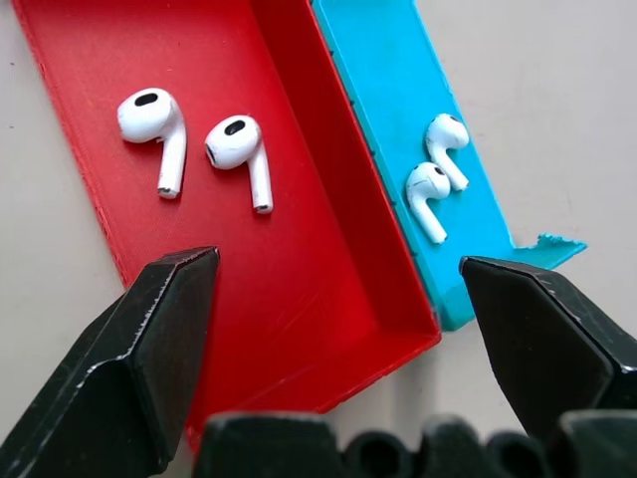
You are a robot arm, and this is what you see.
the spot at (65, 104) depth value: 0.110 metres
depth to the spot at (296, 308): 0.124 metres
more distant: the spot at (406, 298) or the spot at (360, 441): the spot at (406, 298)
